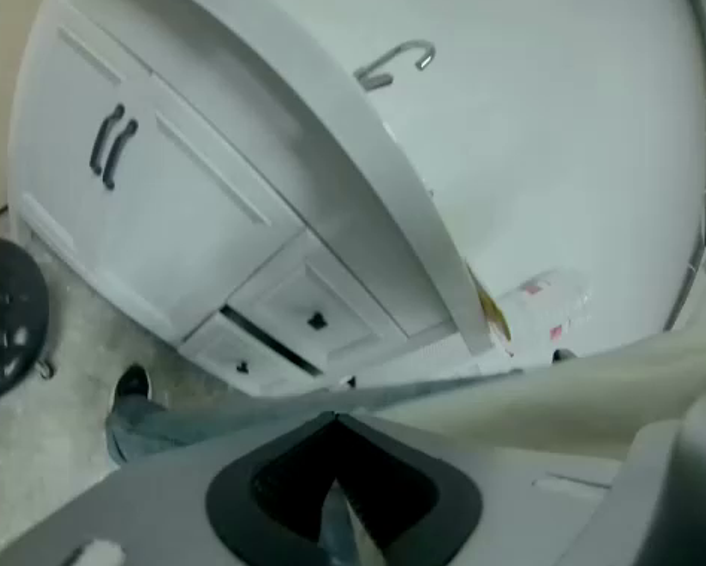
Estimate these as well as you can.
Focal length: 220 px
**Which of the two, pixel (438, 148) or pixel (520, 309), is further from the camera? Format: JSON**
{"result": "pixel (520, 309)"}

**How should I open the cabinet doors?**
Grip one of the dark handles near the middle and pull it gently outward.

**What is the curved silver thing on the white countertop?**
It looks like a metal faucet with a curved spout.

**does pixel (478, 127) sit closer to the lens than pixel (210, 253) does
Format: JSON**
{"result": false}

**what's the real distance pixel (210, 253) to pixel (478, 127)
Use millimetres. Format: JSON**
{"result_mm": 776}

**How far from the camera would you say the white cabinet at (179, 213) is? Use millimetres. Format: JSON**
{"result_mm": 304}

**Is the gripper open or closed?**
It's hard to tell for sure, because the fingers aren't clearly visible in this view.

